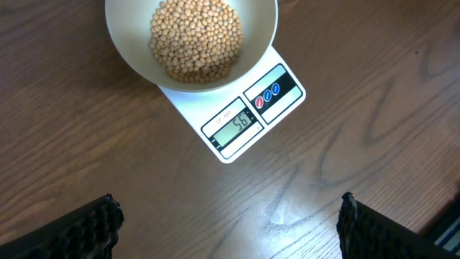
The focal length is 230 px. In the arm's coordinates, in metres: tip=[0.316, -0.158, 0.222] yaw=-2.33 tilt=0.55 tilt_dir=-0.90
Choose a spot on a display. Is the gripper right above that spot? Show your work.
Display: at (240, 122)
Where the gripper would land: (216, 168)
Offset right in the picture ≈ 0.030 m
Offset up in the picture ≈ 0.061 m
Picture right, in the arm's axes = (cos(yaw), sin(yaw)) = (cos(-2.33), sin(-2.33)) = (-0.688, -0.725)
Picture up, in the arm's axes = (-sin(yaw), cos(yaw)) = (0.725, -0.688)
Move = offset right × picture right + offset up × picture up = 0.030 × (-0.688, -0.725) + 0.061 × (0.725, -0.688) = (0.024, -0.064) m
Target = tip + move = (0.316, -0.158) + (0.024, -0.064) = (0.340, -0.222) m
Distance to move = √(0.024² + (-0.064)²) = 0.068 m
Lined up (within 0.02 m)? 0.068 ≥ 0.02, so no
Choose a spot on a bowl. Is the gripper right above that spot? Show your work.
Bowl: at (128, 13)
Where the gripper would land: (216, 168)
Offset right in the picture ≈ -0.100 m
Offset up in the picture ≈ 0.170 m
Picture right, in the arm's axes = (cos(yaw), sin(yaw)) = (cos(-2.33), sin(-2.33)) = (-0.688, -0.725)
Picture up, in the arm's axes = (-sin(yaw), cos(yaw)) = (0.725, -0.688)
Move = offset right × picture right + offset up × picture up = -0.100 × (-0.688, -0.725) + 0.170 × (0.725, -0.688) = (0.192, -0.044) m
Target = tip + move = (0.316, -0.158) + (0.192, -0.044) = (0.508, -0.202) m
Distance to move = √(0.192² + (-0.044)²) = 0.197 m
Lined up (within 0.02 m)? 0.197 ≥ 0.02, so no
